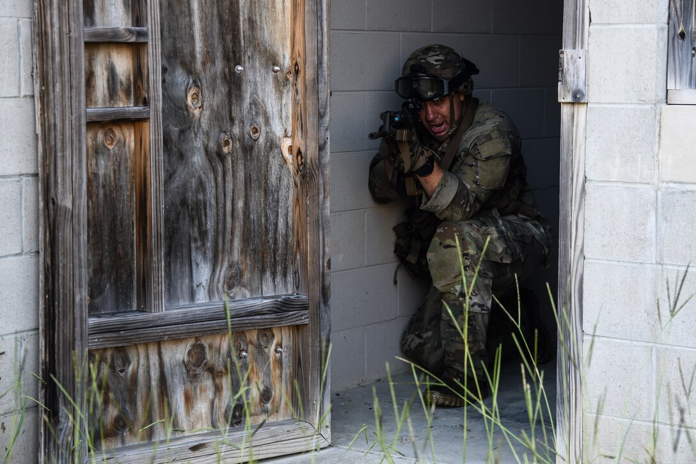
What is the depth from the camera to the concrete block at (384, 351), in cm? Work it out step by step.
Opposite edges: (384, 322), (384, 377)
True span across the view ≈ 28.0 cm
Span in the image = 377 - 322 = 55 px
Focal length ≈ 890 px
Depth = focal length · true span / span in the image = 890 · 28.0 / 55 = 453.1 cm
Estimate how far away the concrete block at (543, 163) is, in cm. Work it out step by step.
Opposite edges: (540, 138), (540, 188)
True span across the view ≈ 30.1 cm
Span in the image = 188 - 138 = 50 px
Depth = focal length · true span / span in the image = 890 · 30.1 / 50 = 535.8 cm
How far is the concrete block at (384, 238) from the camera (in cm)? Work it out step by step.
Opposite edges: (384, 205), (384, 263)
True span across the view ≈ 29.2 cm
Span in the image = 263 - 205 = 58 px
Depth = focal length · true span / span in the image = 890 · 29.2 / 58 = 448.1 cm
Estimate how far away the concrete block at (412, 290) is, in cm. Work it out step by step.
Opposite edges: (401, 264), (401, 316)
True span across the view ≈ 26.9 cm
Span in the image = 316 - 264 = 52 px
Depth = focal length · true span / span in the image = 890 · 26.9 / 52 = 460.4 cm
